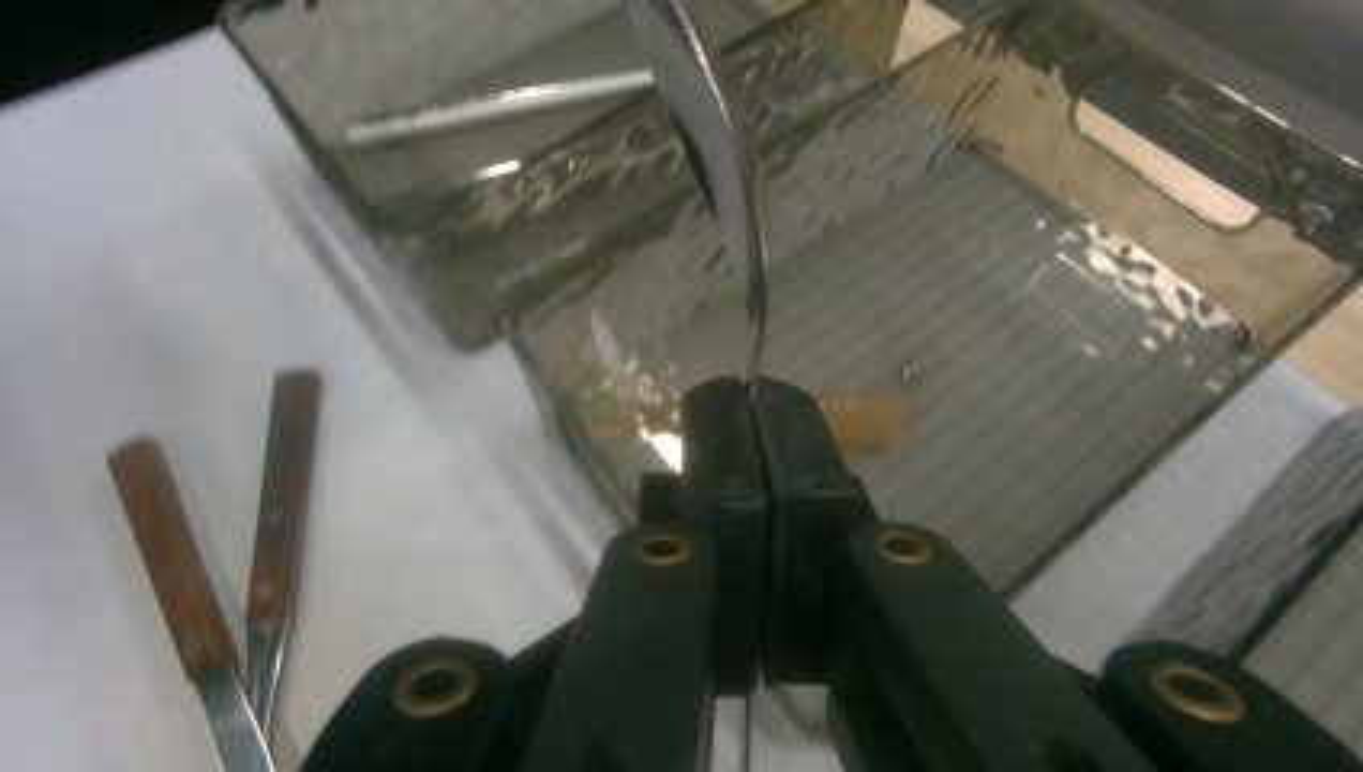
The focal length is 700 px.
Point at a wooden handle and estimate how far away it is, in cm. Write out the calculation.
Location: (139, 468)
Opposite edges: (145, 566), (193, 549)
Apparent size = √((193 − 145)² + (566 − 549)²) = 51 px
True size ≈ 1.7 cm
Depth = focal length × true size ÷ apparent size = 700 × 1.7 ÷ 51 = 23.3 cm
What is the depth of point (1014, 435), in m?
0.27
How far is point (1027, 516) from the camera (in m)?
0.25
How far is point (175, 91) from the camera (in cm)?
36.6
